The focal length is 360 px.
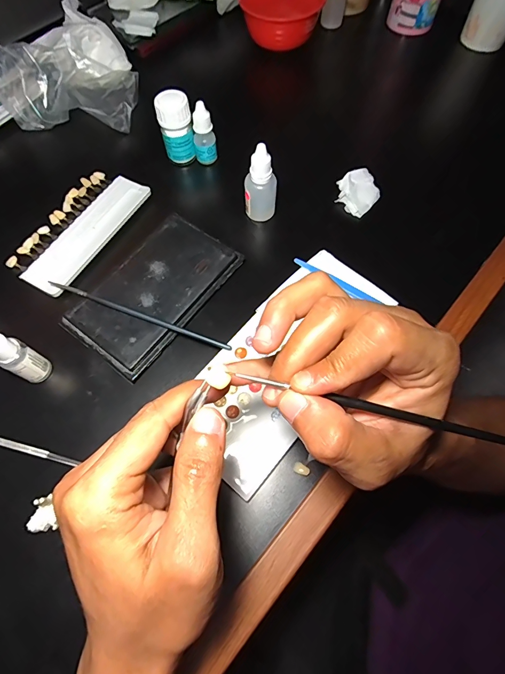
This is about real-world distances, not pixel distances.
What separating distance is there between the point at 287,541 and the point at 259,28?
566 millimetres

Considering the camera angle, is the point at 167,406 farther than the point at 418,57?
No

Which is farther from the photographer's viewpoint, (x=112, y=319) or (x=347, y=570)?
(x=347, y=570)

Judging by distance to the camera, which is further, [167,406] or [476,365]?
[476,365]

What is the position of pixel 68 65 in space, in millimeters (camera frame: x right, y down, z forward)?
(-218, -322, 422)

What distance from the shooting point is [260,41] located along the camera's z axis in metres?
0.468

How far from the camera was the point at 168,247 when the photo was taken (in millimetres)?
343

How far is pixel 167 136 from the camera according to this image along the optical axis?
0.375m

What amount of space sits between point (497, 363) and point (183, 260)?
1140 mm

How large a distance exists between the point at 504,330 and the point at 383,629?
1027mm

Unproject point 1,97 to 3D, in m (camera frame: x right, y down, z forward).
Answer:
(-0.285, -0.271, 0.402)

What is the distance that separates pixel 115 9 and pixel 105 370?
50.6 centimetres

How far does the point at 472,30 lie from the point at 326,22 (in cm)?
18.7

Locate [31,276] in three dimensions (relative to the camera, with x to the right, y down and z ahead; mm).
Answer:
(-212, -58, 342)

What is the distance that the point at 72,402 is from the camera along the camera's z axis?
299 millimetres

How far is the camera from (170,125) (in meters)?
0.361

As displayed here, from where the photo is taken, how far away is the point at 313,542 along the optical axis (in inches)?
10.11

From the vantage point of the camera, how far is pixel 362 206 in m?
0.375

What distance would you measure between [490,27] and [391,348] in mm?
544

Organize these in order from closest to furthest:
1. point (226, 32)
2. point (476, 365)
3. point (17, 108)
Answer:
point (17, 108)
point (226, 32)
point (476, 365)

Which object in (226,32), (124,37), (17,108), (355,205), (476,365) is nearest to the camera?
(355,205)

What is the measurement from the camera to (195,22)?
526 millimetres

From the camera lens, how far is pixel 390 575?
16.65 inches
